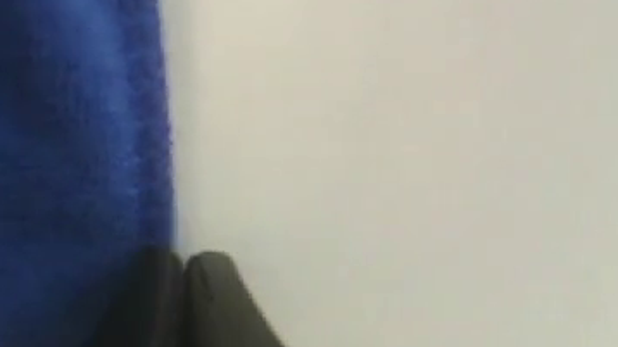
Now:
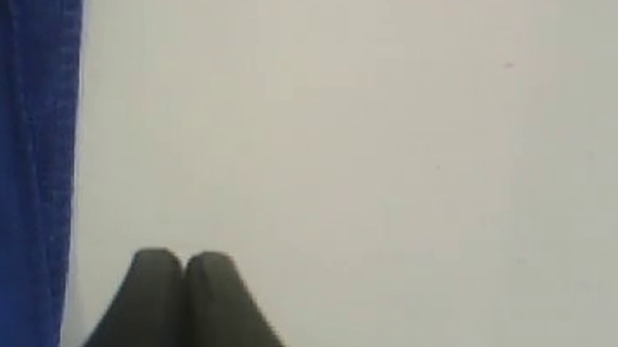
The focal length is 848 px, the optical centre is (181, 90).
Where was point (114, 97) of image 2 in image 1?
out of view
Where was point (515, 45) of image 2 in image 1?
out of view
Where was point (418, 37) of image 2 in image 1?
out of view
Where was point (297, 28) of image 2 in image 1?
out of view
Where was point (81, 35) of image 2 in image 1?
out of view
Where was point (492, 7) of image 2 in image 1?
out of view
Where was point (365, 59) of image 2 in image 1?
out of view
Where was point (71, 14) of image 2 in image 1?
out of view
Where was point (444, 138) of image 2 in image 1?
out of view
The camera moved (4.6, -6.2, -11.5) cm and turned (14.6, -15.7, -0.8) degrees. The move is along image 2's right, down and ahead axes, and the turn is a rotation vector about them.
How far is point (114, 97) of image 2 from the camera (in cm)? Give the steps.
In image 1: out of view, so can't triangulate
Depth by eye: about 22.4 cm
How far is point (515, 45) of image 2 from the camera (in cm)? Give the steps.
In image 1: out of view, so can't triangulate
Depth by eye: about 20.5 cm
